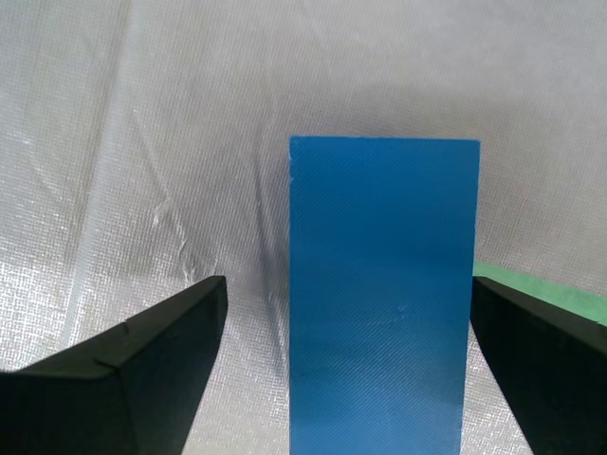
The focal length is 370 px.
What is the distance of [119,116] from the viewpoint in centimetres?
11.1

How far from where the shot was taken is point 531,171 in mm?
118

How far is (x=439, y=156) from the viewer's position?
7.5 centimetres

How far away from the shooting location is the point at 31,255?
0.377 feet

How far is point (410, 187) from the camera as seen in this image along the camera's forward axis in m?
0.08

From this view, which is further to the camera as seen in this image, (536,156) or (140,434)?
(536,156)

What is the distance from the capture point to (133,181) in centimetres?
11.3

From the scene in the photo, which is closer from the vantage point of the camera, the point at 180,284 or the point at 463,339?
the point at 463,339

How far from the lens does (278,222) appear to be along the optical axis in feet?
0.38

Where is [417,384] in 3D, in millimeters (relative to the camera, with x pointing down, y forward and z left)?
(33, 81, -23)

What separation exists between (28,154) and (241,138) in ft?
0.21

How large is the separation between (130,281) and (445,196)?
97 mm

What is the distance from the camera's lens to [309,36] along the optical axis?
110mm

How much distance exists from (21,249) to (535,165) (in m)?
0.16

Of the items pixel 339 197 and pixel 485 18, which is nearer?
pixel 339 197

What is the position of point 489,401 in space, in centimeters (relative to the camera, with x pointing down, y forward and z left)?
(5.9, 12.7, -6.1)

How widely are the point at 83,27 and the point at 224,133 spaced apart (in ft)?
0.17

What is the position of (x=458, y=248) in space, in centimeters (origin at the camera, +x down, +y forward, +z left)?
(0.4, 7.7, -3.1)

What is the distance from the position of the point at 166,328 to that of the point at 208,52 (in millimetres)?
82

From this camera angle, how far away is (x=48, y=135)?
111 mm

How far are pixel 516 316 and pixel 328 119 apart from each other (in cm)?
7.4
